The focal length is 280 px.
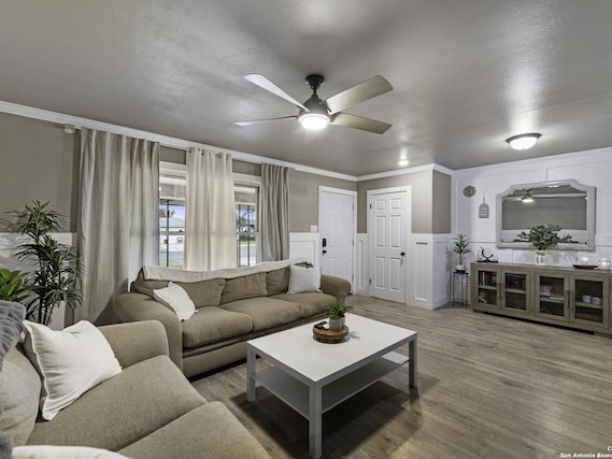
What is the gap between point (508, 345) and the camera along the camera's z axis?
317 centimetres

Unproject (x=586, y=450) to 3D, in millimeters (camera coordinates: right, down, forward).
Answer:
(1661, 1309, 1651)

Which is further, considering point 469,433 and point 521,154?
point 521,154

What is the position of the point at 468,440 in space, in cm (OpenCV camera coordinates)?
(101, 130, 174)

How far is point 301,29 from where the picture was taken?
1.54 metres

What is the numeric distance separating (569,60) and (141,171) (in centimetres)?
381

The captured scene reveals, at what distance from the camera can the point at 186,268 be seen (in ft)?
11.5

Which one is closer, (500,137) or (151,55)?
(151,55)

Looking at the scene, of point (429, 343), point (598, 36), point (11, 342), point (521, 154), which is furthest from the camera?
point (521, 154)

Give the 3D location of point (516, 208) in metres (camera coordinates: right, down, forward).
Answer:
(3.33, -0.34, 4.42)

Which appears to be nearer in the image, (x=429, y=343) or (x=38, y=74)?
(x=38, y=74)

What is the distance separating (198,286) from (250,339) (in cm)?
85

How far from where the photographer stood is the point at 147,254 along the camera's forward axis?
10.5 feet

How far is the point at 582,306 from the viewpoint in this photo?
3608 mm

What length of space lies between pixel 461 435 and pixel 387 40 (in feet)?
8.05

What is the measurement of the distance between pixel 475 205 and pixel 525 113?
2.56m

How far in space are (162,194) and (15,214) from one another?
129 cm

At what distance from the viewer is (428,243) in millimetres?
4671

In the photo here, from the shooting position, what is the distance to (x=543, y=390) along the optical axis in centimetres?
227

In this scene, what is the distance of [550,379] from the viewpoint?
2.43m

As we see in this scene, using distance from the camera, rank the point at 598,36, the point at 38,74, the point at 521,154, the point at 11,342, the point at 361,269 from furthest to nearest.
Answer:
the point at 361,269 → the point at 521,154 → the point at 38,74 → the point at 598,36 → the point at 11,342

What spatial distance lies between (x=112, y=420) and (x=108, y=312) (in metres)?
2.12

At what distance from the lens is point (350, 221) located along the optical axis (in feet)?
18.6
